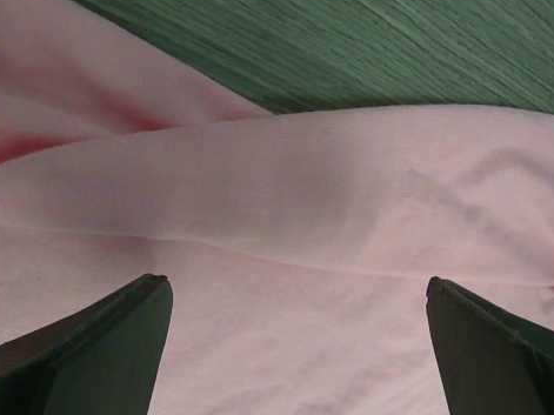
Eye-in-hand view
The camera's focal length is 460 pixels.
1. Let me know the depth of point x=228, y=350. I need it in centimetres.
Roughly 18.7cm.
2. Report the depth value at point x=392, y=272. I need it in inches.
Roughly 8.1in.
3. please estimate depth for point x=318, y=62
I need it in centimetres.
Roughly 16.2cm.
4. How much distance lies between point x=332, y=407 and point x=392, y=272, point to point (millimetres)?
Roughly 75mm.
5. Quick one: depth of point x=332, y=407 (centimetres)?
Roughly 22.2cm.
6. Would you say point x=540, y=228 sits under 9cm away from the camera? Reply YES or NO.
NO.
